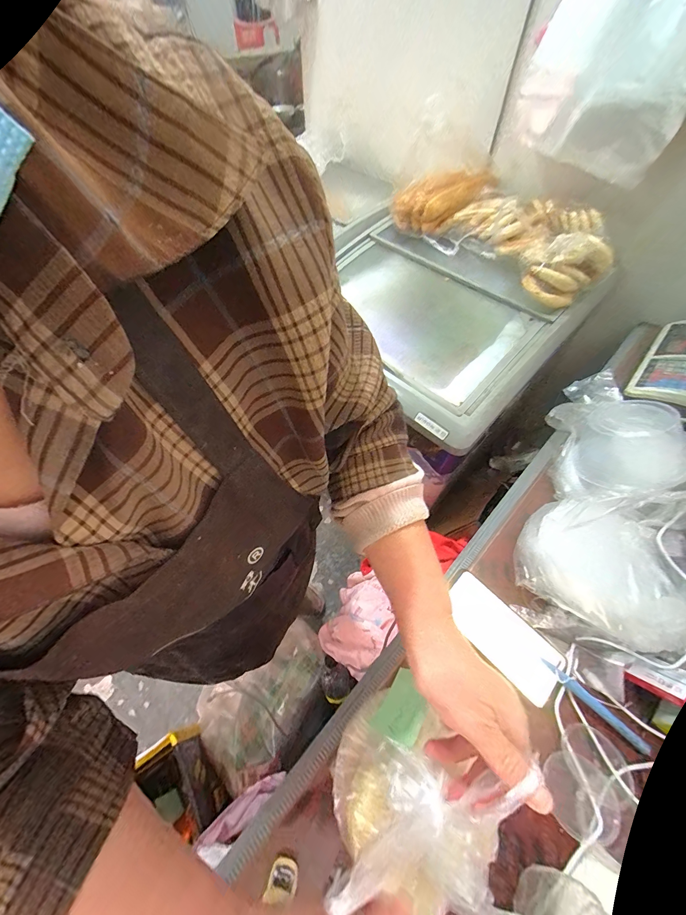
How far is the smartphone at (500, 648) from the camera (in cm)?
42.6
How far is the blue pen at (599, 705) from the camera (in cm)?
38.5
